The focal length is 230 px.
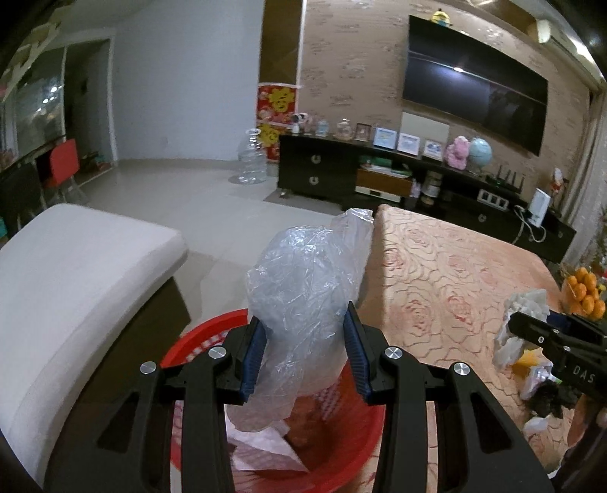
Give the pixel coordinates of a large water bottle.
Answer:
[252, 159]

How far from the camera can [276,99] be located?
1548mm

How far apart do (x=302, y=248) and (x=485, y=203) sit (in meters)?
1.520

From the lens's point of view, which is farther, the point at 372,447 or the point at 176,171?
the point at 176,171

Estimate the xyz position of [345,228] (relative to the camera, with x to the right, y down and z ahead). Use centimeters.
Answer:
(2.4, -1.3, 13.0)

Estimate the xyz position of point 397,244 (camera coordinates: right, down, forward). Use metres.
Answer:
(0.207, -0.017, 0.493)

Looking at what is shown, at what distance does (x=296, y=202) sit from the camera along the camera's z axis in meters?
1.524

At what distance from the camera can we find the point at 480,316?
32.9 cm

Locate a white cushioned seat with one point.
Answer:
(76,266)

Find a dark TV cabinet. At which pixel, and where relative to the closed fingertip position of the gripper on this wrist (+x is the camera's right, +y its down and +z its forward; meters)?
[317,169], offset (0.085, -0.540, 1.244)

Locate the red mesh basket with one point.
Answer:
(334,467)

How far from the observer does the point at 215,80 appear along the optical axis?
1.561 meters

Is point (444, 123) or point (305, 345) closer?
point (305, 345)

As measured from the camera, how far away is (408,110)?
133.8cm

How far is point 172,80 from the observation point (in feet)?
5.294

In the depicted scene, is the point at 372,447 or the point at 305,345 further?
the point at 372,447

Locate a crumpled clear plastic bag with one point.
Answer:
(307,300)

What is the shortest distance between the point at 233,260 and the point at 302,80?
1.427 m

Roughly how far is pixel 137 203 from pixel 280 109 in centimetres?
134.1

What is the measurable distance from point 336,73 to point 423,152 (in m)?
0.864

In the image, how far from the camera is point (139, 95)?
175.4cm

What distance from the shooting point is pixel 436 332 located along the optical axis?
305 mm
